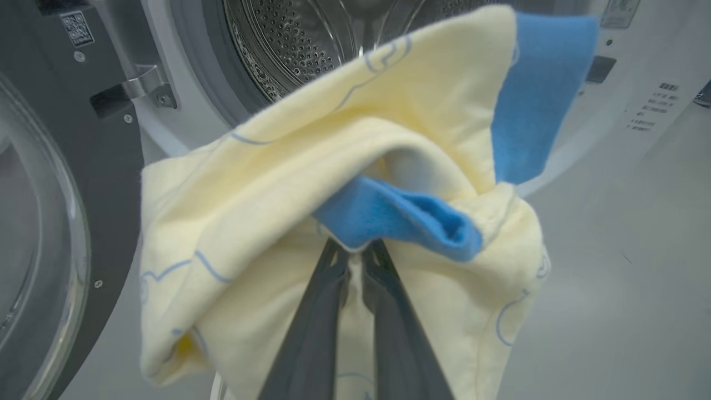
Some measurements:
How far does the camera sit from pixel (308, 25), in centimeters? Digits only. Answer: 42.2
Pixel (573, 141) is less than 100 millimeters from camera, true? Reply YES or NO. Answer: NO
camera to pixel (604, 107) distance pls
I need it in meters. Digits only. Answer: 0.233
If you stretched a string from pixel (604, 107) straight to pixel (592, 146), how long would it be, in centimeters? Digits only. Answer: 3.7
